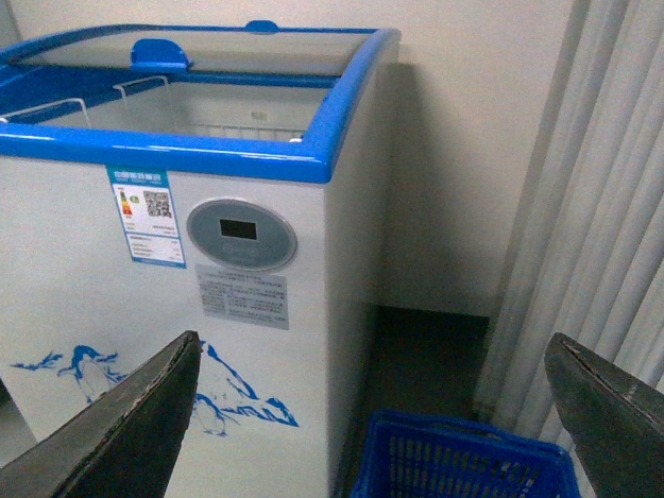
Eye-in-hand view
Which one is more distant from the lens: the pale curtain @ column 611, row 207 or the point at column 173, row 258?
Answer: the pale curtain @ column 611, row 207
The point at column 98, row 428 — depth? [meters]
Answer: 0.067 m
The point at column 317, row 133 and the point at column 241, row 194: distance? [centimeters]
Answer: 9.2 cm
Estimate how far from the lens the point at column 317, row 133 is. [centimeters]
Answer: 40.2 cm
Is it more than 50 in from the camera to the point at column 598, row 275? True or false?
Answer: false
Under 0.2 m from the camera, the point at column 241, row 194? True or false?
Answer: false
